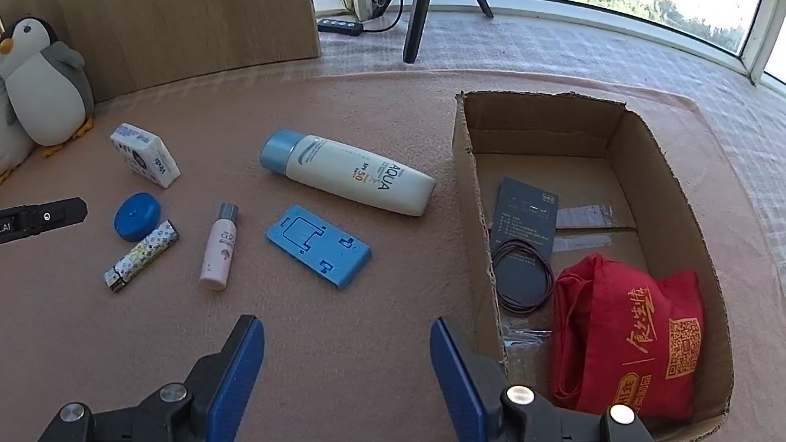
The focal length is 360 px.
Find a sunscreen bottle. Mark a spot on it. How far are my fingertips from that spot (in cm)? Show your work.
Where the fingertips would meet: pixel (348, 329), depth ~ 12.9 cm
Sunscreen bottle: pixel (347, 170), depth ~ 27.1 cm
Forward = object depth - fingertip depth = 27.1 - 12.9 = 14.2 cm
Right of the fingertips ~ 0.1 cm
Down from the fingertips ~ -8.1 cm
Distance = sqrt(forward**2 + right**2 + down**2) = sqrt(14.2**2 + 0.1**2 + (-8.1)**2) = 16.3 cm
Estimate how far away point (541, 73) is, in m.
0.36
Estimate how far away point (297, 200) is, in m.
0.29
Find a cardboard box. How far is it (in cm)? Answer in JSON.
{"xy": [473, 198], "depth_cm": 20.8}
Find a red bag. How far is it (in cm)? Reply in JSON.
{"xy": [632, 339], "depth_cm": 14.8}
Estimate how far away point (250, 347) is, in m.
0.10
